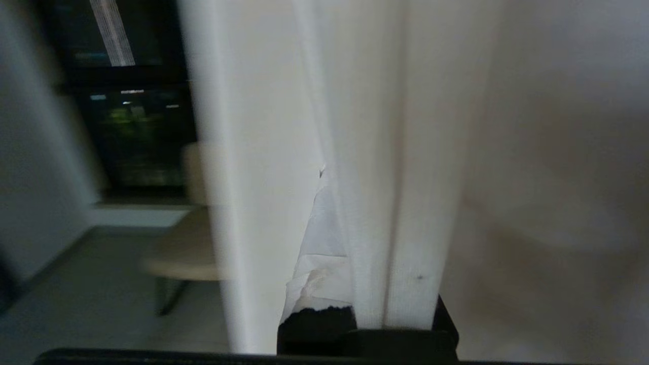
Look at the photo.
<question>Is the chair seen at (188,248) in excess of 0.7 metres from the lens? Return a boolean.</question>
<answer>True</answer>
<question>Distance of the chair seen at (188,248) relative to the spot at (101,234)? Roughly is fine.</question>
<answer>1.2 metres.</answer>
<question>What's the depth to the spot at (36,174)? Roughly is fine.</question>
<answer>2.0 metres.</answer>
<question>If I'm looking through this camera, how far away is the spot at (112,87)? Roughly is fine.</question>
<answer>2.0 metres.</answer>
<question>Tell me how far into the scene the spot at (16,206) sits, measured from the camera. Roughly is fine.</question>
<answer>1.9 metres.</answer>
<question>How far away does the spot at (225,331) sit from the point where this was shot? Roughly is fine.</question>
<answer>1.6 metres.</answer>
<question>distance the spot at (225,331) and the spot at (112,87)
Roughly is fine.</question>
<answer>1.6 metres.</answer>
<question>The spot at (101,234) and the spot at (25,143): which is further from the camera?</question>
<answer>The spot at (101,234).</answer>
